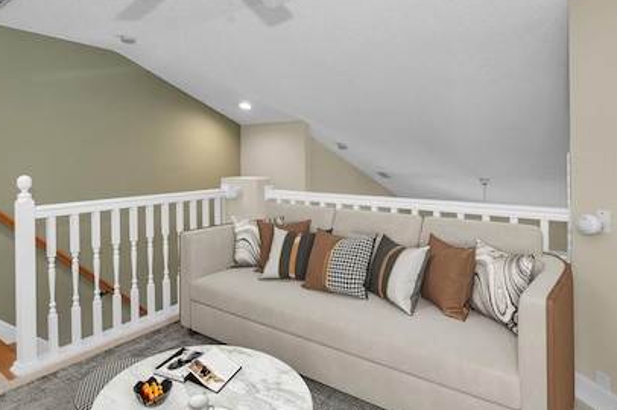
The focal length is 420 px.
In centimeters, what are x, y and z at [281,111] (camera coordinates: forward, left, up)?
(482, 33, 109)

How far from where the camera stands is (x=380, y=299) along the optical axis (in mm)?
2452

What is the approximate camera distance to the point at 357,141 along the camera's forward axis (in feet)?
16.5

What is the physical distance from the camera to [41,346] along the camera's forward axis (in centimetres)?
366

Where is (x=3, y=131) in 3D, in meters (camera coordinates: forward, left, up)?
(3.21, 2.58, 0.62)

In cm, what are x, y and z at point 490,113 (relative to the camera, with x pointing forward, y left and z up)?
(374, -149, 78)

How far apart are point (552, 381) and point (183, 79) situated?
4184mm

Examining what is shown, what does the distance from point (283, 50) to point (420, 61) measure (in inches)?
43.2

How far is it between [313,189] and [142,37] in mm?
2799

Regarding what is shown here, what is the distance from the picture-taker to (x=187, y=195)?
3390 millimetres

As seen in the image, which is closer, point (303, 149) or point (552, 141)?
point (552, 141)

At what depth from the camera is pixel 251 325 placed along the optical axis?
254cm

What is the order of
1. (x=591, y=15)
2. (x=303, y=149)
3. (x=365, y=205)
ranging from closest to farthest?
(x=591, y=15) → (x=365, y=205) → (x=303, y=149)

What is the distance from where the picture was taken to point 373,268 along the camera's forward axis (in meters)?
2.53

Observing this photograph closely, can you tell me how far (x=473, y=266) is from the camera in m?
2.31

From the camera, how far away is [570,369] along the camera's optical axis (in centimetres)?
214

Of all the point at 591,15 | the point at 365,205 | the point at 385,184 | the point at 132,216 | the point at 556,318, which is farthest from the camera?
the point at 385,184

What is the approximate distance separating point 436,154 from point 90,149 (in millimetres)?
3595

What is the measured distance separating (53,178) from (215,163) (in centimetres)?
213

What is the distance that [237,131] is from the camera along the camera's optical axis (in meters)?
5.75

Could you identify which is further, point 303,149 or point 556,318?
point 303,149

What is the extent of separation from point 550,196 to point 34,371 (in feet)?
16.2

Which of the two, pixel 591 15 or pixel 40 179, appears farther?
pixel 40 179
